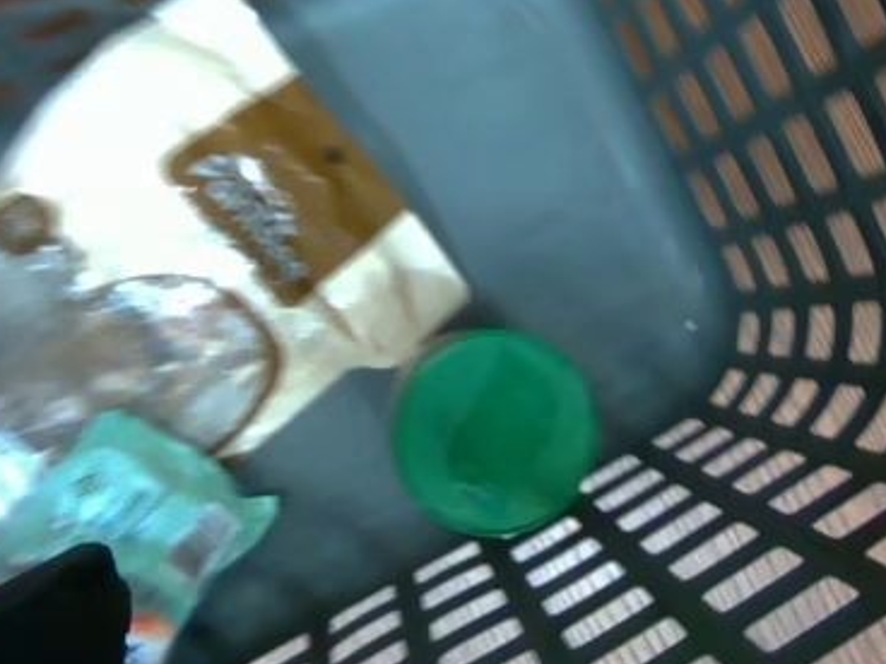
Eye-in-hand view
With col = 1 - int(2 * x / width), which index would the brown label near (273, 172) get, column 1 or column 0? column 1
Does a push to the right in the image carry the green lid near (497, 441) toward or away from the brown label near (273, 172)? away from
